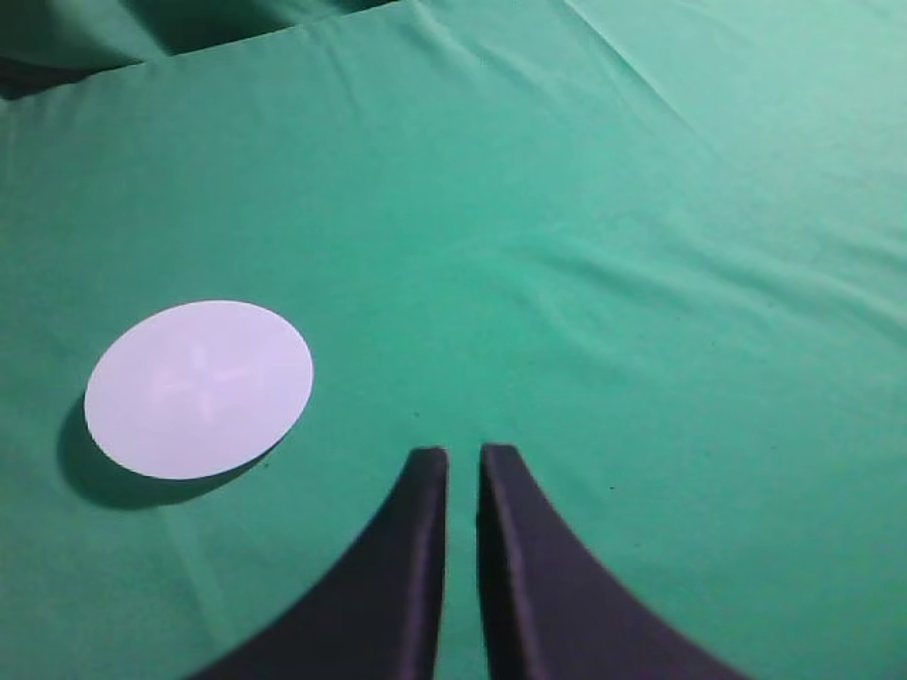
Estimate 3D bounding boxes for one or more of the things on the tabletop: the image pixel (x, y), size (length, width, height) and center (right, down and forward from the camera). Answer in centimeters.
white plate: [201, 388]; [11.4, 11.1, 1.5]; [-13.8, 2.4, 38.9] cm

